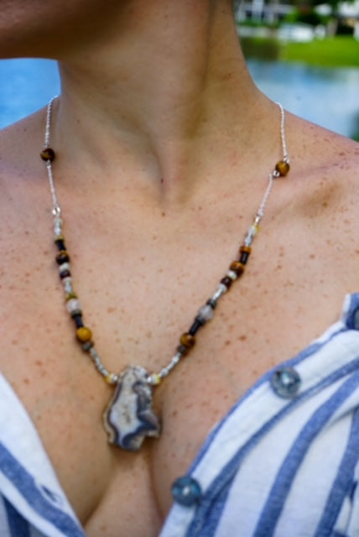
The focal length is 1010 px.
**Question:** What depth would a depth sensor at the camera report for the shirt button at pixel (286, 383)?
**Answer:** 56.6 cm.

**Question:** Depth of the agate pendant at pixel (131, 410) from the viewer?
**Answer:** 58.3 cm.

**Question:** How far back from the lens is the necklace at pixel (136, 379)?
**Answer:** 59.2 cm.

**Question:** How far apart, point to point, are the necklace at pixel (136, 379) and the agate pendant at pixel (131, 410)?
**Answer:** 1.9 cm.

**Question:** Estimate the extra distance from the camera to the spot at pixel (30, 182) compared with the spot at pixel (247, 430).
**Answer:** 11.4 cm.

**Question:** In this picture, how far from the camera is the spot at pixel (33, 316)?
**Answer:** 59.8 cm.

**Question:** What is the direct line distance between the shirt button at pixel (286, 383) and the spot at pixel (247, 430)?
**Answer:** 3.5 cm.

